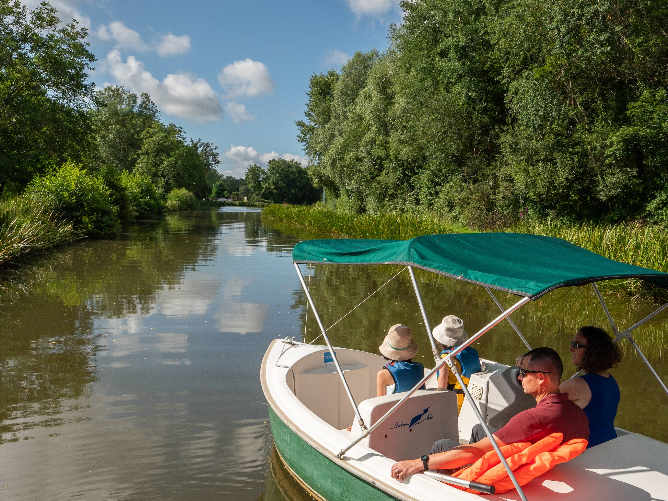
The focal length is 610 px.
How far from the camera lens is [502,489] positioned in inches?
131

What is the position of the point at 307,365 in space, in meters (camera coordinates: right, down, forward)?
(-0.24, 1.09, 5.65)

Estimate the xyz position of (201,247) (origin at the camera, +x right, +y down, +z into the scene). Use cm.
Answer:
(-533, -2, 2481)

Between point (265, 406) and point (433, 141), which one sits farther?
point (433, 141)

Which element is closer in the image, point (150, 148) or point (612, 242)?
point (612, 242)

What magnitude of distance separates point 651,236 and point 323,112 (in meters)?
40.3

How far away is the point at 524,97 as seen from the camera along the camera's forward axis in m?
20.6

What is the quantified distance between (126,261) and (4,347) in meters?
10.8

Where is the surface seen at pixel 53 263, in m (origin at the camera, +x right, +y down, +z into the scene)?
(-8.29, 0.45, 18.28)

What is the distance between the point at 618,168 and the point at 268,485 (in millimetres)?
17121

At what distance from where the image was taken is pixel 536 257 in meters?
4.20

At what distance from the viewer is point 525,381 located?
141 inches

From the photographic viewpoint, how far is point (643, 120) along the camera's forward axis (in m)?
18.7

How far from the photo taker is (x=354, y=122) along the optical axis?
37.5 meters

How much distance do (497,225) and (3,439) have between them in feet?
67.0

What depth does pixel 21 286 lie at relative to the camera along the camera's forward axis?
13938 millimetres

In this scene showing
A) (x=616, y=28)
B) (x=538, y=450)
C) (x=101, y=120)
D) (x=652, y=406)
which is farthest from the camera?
(x=101, y=120)

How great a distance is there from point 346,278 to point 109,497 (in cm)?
1335

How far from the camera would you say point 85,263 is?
18615 mm

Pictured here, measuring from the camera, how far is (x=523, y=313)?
36.4 feet

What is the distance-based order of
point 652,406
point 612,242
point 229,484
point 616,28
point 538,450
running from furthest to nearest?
point 616,28, point 612,242, point 652,406, point 229,484, point 538,450

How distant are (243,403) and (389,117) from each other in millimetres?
28032
